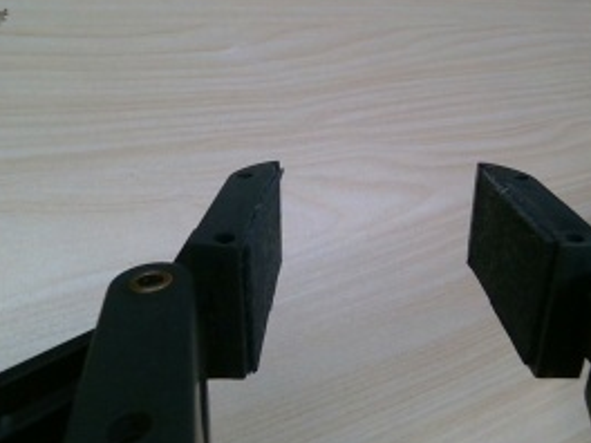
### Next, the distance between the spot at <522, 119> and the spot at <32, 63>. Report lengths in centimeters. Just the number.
28.6

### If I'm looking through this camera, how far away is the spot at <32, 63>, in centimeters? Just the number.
24.5

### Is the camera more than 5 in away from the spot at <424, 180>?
yes

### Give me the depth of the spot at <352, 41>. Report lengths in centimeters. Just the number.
31.3

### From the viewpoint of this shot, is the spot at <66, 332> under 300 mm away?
yes

